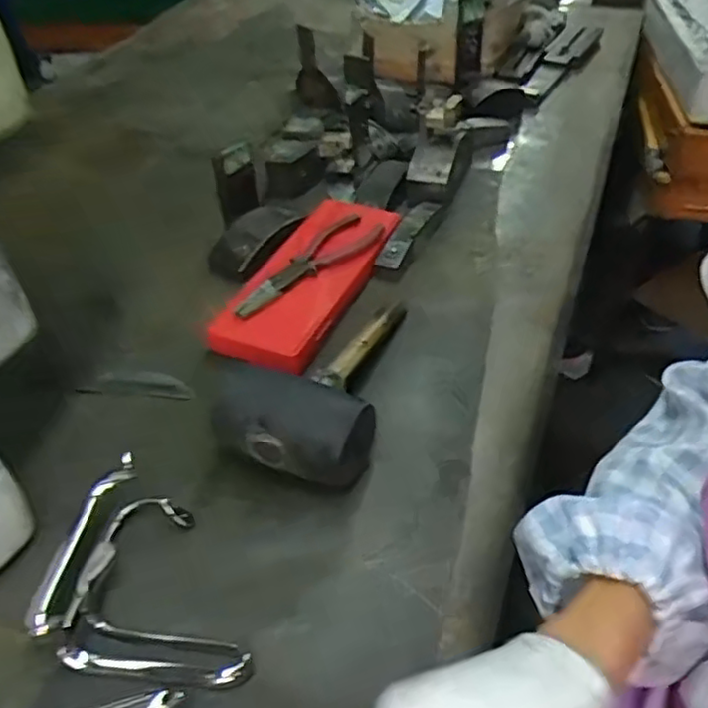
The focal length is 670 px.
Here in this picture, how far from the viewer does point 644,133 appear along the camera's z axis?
4.467 feet

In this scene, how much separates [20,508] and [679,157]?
3.889 ft

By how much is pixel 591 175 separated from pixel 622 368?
2.975 feet

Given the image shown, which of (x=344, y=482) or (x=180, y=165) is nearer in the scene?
(x=344, y=482)

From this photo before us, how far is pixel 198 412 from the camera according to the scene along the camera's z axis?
585mm

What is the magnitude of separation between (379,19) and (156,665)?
1.04 meters

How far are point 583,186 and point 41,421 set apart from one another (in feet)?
2.30

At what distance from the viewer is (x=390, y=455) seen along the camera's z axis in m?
0.53

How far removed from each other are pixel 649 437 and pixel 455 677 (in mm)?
214

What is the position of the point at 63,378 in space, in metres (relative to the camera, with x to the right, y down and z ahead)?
(-0.258, 0.022, 0.597)

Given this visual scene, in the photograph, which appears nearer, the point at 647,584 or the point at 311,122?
the point at 647,584

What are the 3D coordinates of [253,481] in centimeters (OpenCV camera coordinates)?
(-7.8, 9.8, 51.7)

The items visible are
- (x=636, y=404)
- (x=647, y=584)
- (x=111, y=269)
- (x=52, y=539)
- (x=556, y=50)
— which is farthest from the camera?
(x=636, y=404)

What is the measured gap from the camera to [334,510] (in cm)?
50.0

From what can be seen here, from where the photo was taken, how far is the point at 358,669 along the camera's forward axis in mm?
414

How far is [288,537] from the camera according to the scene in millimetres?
488

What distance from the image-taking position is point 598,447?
61.23 inches

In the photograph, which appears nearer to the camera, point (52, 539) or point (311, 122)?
point (52, 539)

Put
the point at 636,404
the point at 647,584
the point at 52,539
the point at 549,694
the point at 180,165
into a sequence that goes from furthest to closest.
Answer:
the point at 636,404 > the point at 180,165 > the point at 52,539 > the point at 647,584 > the point at 549,694

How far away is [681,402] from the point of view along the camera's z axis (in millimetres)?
397

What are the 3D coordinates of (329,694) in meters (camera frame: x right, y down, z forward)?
(-0.015, 0.203, 0.401)

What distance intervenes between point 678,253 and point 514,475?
1491 mm

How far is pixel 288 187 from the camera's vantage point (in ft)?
2.81
